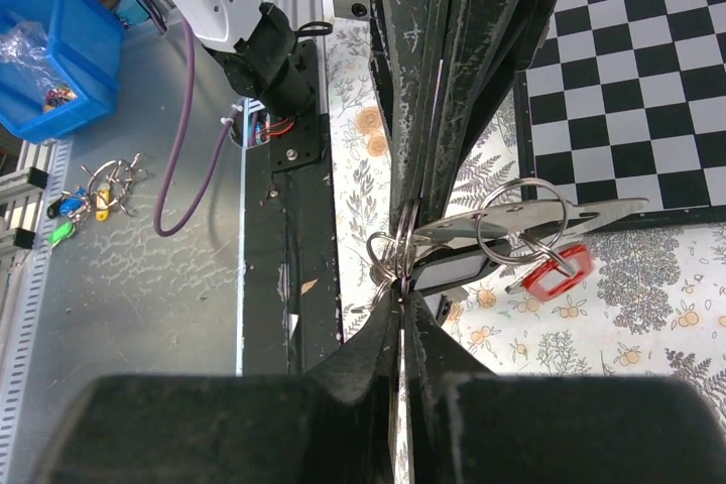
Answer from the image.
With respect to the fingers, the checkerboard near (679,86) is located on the right.
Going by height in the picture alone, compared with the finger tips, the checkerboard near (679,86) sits higher.
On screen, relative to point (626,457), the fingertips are higher.
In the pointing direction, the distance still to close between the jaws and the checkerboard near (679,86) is 0.305 m.
